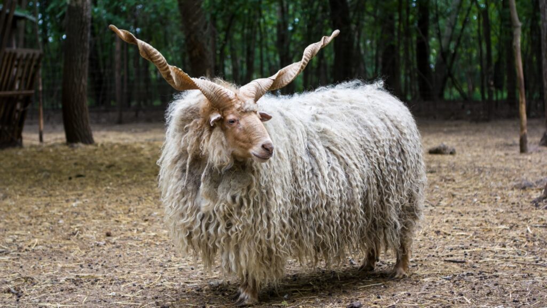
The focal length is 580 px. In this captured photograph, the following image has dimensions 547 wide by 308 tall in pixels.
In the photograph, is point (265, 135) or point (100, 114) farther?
point (100, 114)

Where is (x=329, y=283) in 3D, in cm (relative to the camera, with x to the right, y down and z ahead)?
(41, 96, 430)

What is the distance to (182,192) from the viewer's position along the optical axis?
3.88 metres

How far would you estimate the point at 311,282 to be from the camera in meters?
4.36

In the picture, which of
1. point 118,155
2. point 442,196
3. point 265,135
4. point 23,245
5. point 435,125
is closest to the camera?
point 265,135

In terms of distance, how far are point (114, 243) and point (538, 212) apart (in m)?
4.21

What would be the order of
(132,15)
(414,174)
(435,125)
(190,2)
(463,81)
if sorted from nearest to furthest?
(414,174), (190,2), (435,125), (132,15), (463,81)

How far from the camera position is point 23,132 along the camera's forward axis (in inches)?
657

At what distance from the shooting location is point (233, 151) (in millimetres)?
3686

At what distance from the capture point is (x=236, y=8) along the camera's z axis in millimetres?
16844

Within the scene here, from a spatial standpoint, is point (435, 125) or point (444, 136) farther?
point (435, 125)

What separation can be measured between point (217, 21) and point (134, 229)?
54.8 ft

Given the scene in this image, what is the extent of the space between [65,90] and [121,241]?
7.17 metres

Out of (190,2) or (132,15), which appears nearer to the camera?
(190,2)

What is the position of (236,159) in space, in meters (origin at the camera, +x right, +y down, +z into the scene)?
(-0.24, 0.03, 3.75)

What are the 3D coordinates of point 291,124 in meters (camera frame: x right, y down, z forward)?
(0.13, -0.21, 4.12)

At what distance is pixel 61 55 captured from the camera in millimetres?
21828

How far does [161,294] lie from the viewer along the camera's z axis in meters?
4.14

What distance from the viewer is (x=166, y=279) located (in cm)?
449

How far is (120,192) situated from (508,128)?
1003 cm

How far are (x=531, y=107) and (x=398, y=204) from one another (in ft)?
46.9

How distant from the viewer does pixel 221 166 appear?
3797 millimetres

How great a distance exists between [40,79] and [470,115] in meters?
11.5
